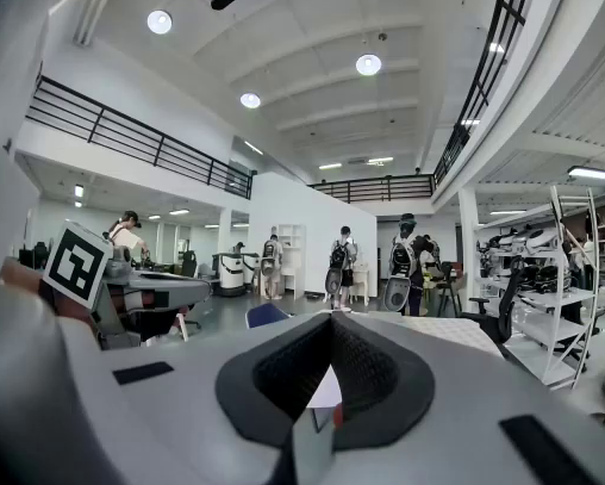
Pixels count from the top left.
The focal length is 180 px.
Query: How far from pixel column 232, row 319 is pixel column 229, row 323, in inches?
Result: About 6.2in apart.
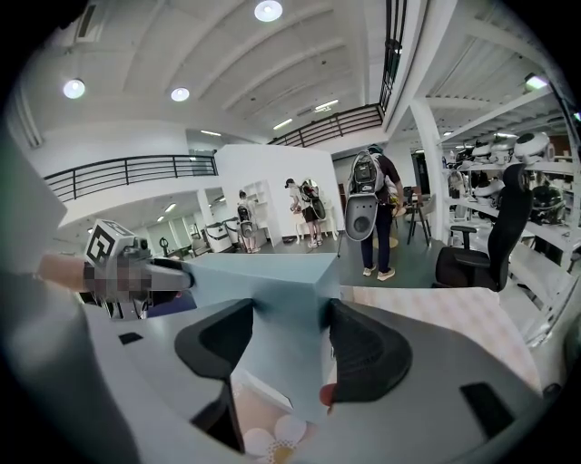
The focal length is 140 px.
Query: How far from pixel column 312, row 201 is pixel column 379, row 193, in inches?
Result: About 72.5in apart.
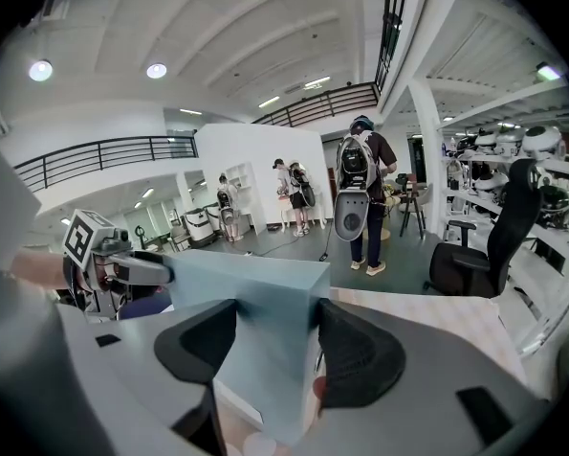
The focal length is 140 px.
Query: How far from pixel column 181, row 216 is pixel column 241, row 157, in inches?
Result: About 96.3in apart.
